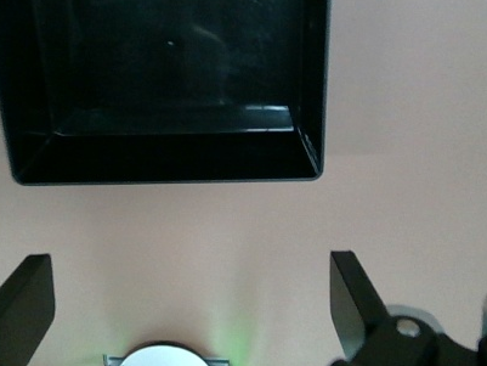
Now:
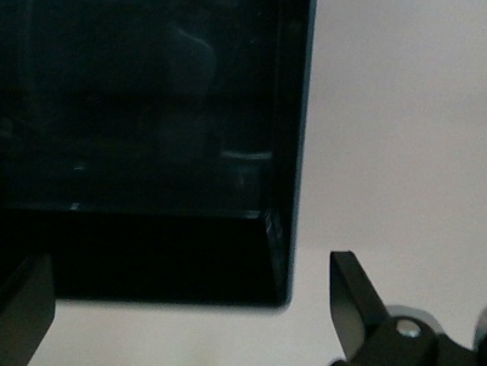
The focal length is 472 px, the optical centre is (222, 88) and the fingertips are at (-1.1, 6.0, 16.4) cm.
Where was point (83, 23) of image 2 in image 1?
out of view
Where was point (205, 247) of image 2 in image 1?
[255, 149]
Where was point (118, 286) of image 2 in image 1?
[197, 172]
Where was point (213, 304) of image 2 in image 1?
[267, 179]
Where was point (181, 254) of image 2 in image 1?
[239, 153]
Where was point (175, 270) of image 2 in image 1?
[236, 162]
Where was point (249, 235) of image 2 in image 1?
[286, 140]
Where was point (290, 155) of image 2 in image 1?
[318, 74]
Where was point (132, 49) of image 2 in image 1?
[198, 6]
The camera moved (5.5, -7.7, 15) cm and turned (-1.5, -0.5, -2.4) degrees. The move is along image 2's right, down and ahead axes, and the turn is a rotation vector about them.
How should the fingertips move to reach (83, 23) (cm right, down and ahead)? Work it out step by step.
Match in image 1: out of view, so can't triangulate
Estimated depth ≈ 37.9 cm
Right of the camera = (x − centre x) × depth / focal length = (83 − 222) × 37.9 / 472 = -11.2 cm
Down from the camera = (y − centre y) × depth / focal length = (23 − 88) × 37.9 / 472 = -5.2 cm
Offset = (right, down, depth) − fingertips = (-11.2, -5.2, 37.9) − (-1.1, 6.0, 16.4) = (-10.1, -11.2, 21.5) cm
Would the fingertips close on that exact spot? no
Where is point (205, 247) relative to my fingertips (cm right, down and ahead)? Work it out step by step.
Match in image 1: (255, 149)
Lens distortion: small
Corrected for the turn = (255, 149) rotated by (1.5, 0.5, 2.4) degrees = (257, 138)
Shift in y = 138 − 247 = -109 px
Pixels from centre = 138 − 88 = 50 px
Depth = (focal length × move down − pixels from centre × move ahead) / shift = (472 × (-7.7) − 50 × 15) / (-109) = (-3634.4 − 750) / (-109) = -4384.4 / (-109) = 40.2 cm
Right of the camera = (x − centre x) × depth / focal length = (205 − 222) × 40.2 / 472 = -1.4 cm
Down from the camera = (y − centre y) × depth / focal length = (247 − 88) × 40.2 / 472 = 13.5 cm
Offset = (right, down, depth) − fingertips = (-1.4, 13.5, 40.2) − (-1.1, 6.0, 16.4) = (-0.3, 7.5, 23.8) cm
Would the fingertips close on that exact spot? no
